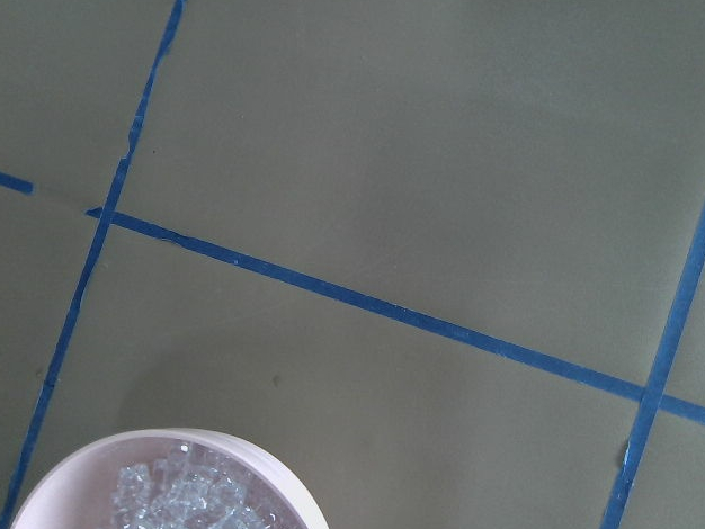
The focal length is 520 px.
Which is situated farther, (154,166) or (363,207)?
(154,166)

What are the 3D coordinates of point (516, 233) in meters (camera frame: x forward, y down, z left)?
(0.345, -0.021, -0.109)

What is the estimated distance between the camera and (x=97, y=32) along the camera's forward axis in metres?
0.417

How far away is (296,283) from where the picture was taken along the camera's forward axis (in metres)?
0.371

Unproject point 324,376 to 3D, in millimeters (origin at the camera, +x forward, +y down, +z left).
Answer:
(362, 78, 19)

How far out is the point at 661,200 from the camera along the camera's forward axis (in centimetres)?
33.0

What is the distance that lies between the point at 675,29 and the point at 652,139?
0.242ft

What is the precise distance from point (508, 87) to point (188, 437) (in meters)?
0.297

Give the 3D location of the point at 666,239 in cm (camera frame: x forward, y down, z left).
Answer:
(32.8, -1.6, -19.8)

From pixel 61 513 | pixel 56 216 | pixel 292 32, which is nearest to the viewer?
pixel 61 513

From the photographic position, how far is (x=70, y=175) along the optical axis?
0.411 m

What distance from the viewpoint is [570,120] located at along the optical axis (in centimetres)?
34.4

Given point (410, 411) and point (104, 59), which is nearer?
point (410, 411)

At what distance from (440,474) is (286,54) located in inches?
12.41

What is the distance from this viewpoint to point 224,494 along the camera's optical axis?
1.063 feet

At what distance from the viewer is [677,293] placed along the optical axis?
0.325 meters

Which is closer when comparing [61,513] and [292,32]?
[61,513]

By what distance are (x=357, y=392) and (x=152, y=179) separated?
8.74 inches

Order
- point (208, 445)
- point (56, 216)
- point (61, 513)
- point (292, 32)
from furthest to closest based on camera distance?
point (56, 216) > point (292, 32) > point (61, 513) > point (208, 445)

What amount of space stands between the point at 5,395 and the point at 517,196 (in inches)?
16.35

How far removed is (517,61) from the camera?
35.3 cm

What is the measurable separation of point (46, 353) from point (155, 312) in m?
0.098

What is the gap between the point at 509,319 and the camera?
1.122ft
